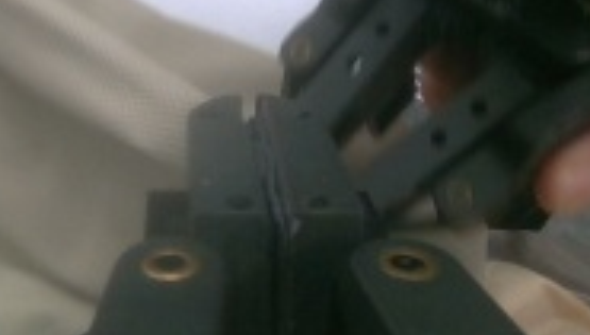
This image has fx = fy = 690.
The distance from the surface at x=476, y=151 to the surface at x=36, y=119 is 11.1 cm.
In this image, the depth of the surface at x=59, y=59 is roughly 17.0 cm.
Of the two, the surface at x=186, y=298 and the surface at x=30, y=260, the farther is the surface at x=30, y=260.
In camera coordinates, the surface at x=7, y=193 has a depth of 17.2 cm.
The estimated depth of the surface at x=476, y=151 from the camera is 14.9 cm.
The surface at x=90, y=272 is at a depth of 17.2 cm.
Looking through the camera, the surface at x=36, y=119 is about 17.9 cm away.
